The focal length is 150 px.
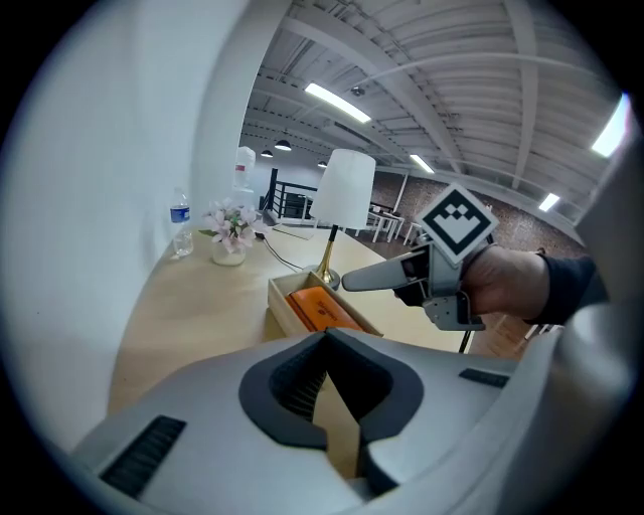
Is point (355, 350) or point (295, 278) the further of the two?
point (295, 278)

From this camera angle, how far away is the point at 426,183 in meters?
3.775

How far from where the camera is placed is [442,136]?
185.7cm

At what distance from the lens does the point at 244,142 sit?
3574mm

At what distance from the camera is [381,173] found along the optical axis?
485.2 cm

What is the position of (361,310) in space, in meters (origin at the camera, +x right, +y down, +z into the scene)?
(0.106, 0.149, 0.400)

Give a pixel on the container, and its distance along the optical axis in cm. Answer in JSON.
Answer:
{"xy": [282, 301], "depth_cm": 26.3}

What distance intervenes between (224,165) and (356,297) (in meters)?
1.011

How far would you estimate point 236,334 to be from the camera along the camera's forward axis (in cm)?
24.9

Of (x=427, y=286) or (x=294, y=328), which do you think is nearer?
(x=427, y=286)

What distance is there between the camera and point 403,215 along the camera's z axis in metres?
4.537

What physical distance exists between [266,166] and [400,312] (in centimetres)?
524.9

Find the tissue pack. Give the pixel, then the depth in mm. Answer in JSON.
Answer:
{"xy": [320, 308], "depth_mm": 267}

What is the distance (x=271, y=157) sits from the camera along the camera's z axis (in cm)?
417.9

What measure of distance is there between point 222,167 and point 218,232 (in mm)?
691

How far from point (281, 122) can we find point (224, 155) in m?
3.714

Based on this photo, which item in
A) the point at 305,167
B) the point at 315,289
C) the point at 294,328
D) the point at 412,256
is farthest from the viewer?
the point at 305,167

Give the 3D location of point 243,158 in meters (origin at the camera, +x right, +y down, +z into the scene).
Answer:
(-0.802, -0.982, 1.262)

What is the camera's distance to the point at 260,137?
147.57 inches
